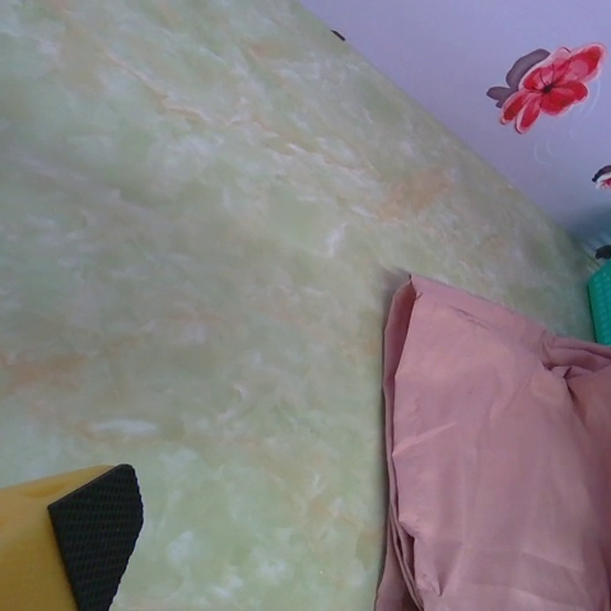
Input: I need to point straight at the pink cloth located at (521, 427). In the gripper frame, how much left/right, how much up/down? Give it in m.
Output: 0.12 m right, 0.23 m down
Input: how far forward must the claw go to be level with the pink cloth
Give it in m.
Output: 0.26 m
